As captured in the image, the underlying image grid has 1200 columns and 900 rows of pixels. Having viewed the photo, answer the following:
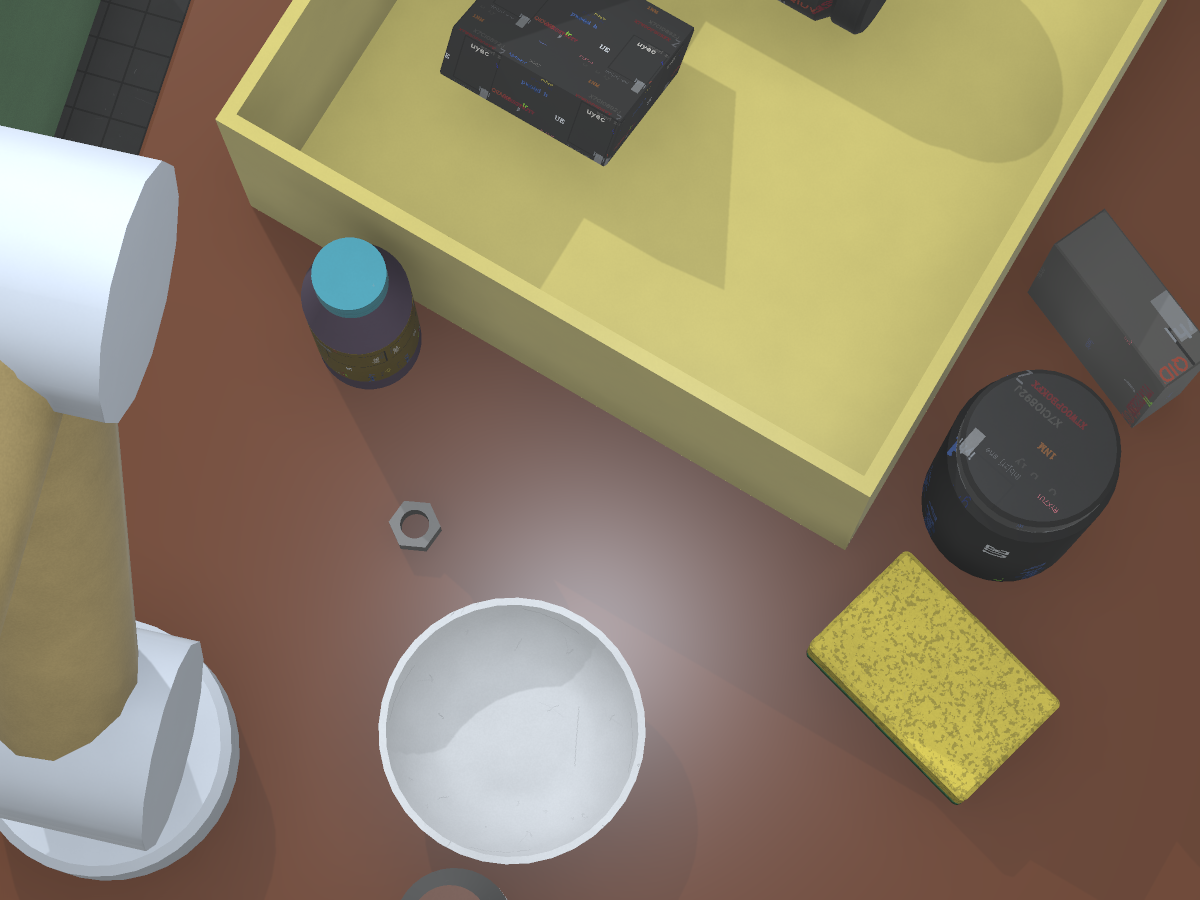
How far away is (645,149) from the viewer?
1.284 metres

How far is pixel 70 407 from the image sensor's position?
86.5 centimetres

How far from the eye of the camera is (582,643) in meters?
1.221

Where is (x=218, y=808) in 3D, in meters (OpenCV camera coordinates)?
(-0.158, 0.148, 1.209)

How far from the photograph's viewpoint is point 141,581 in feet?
4.094

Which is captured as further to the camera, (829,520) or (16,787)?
(829,520)

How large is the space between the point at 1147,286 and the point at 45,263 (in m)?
0.521

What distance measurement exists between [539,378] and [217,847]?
0.242 metres

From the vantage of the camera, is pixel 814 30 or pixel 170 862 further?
pixel 814 30

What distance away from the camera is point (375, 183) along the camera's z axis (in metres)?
1.281

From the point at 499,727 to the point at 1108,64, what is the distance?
371 mm

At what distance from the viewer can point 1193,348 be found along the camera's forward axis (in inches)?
46.74

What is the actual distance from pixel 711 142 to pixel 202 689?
326 mm

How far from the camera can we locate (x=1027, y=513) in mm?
1129

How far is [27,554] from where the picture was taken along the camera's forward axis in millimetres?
957

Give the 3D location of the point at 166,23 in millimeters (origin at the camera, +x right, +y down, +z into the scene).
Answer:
(-340, -334, 2292)

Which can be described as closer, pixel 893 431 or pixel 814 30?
pixel 893 431
